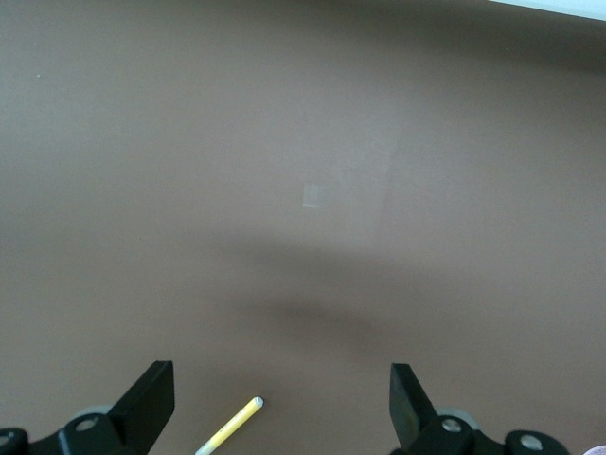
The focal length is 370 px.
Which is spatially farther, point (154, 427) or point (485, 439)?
point (154, 427)

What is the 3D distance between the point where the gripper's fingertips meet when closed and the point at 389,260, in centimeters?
34.4

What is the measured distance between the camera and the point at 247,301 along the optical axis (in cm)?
50.9

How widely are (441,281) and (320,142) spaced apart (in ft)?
0.791

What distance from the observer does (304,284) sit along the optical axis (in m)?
0.499

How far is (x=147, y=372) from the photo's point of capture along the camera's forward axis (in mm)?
136

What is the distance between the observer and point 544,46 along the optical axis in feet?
1.457

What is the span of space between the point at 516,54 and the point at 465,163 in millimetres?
144

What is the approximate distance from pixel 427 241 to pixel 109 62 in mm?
495

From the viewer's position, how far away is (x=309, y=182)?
48.7 centimetres

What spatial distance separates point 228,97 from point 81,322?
391 millimetres

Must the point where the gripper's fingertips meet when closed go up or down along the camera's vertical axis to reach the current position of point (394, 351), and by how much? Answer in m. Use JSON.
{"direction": "down", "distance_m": 0.099}

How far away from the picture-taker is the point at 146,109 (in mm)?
501

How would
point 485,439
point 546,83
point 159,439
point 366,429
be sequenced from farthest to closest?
point 159,439
point 366,429
point 546,83
point 485,439

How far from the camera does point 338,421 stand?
510 millimetres

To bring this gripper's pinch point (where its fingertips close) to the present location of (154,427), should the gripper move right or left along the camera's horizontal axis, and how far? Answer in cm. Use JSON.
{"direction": "left", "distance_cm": 4.5}

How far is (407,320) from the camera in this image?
1.606 ft

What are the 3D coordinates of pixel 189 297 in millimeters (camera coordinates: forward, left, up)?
(517, 164, -92)

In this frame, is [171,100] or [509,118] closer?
[509,118]

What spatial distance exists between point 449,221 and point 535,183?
0.115 m

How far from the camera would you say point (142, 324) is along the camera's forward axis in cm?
52.8

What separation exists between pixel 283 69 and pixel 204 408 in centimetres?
48.5

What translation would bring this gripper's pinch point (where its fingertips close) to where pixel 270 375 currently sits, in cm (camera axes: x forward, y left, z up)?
(35.1, 4.0, -14.0)

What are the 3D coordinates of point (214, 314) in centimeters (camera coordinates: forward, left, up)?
(51.6, 12.9, -11.6)

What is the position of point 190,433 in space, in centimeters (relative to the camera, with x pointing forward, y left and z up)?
(53.4, 16.9, -29.6)

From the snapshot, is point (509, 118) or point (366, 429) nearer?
point (509, 118)

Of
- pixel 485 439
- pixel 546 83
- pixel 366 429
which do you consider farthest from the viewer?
pixel 366 429
